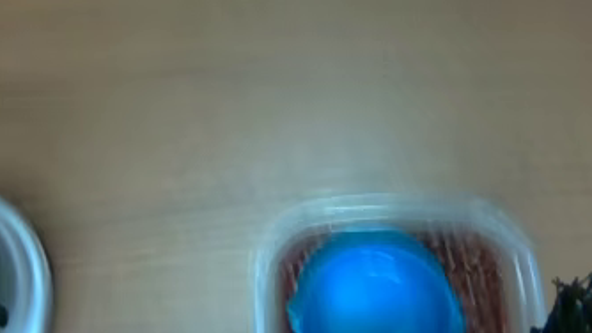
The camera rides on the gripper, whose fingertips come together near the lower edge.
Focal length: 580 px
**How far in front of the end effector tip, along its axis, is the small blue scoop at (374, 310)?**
Roughly 18.7 centimeters.

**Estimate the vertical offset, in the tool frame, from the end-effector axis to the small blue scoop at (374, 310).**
Down: 17.6 centimeters.

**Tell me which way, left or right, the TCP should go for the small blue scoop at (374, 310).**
Right.

